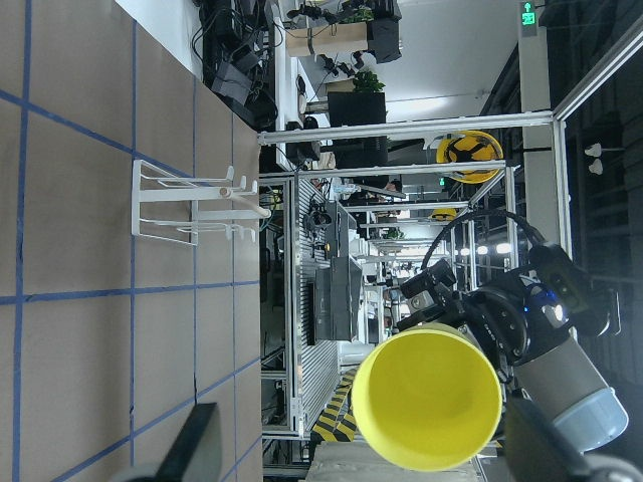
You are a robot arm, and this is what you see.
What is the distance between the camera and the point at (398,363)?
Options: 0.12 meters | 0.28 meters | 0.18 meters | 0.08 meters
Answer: 0.28 meters
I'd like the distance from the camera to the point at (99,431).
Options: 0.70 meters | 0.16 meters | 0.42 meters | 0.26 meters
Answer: 0.70 meters
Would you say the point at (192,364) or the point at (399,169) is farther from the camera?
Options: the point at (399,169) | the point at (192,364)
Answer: the point at (399,169)
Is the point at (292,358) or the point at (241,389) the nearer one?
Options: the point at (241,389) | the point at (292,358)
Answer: the point at (241,389)
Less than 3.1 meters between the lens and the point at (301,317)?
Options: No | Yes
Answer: Yes
